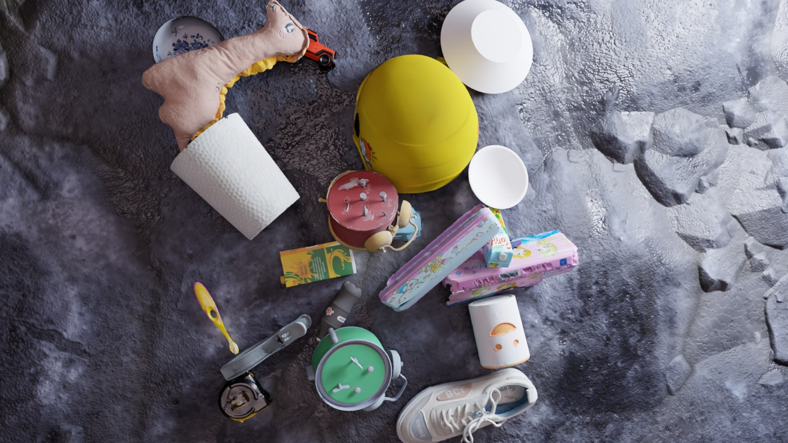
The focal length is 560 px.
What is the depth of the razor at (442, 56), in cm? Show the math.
Edge pixels: (441, 23), (448, 67)
Real span parallel to the image plane ~ 7.7 cm
Apparent span = sqrt((448 - 441)**2 + (67 - 23)**2) = 45 px
Depth = focal length * real span / apparent span = 560 * 7.7 / 45 = 95.8 cm
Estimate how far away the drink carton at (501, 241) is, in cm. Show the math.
Edge pixels: (489, 207), (502, 267)
Real span parallel to the image plane ~ 10.1 cm
Apparent span = sqrt((502 - 489)**2 + (267 - 207)**2) = 61 px
Depth = focal length * real span / apparent span = 560 * 10.1 / 61 = 92.7 cm
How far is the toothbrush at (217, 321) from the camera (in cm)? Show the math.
Edge pixels: (195, 282), (234, 354)
Real span parallel to the image plane ~ 13.5 cm
Apparent span = sqrt((234 - 195)**2 + (354 - 282)**2) = 82 px
Depth = focal length * real span / apparent span = 560 * 13.5 / 82 = 92.2 cm
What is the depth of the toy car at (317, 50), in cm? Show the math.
Edge pixels: (307, 29), (327, 72)
Real span parallel to the image plane ~ 7.9 cm
Apparent span = sqrt((327 - 307)**2 + (72 - 29)**2) = 47 px
Depth = focal length * real span / apparent span = 560 * 7.9 / 47 = 94.1 cm
